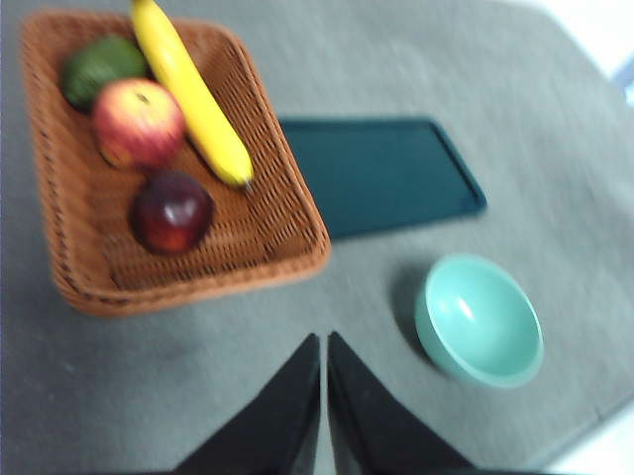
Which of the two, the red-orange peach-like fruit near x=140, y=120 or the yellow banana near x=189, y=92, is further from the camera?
yellow banana
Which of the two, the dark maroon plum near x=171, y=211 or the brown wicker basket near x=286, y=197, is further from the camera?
brown wicker basket
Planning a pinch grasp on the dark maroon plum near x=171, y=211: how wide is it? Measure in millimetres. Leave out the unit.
56
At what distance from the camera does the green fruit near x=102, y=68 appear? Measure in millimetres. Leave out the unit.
379
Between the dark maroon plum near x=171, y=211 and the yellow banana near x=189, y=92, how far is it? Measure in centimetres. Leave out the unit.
13.8
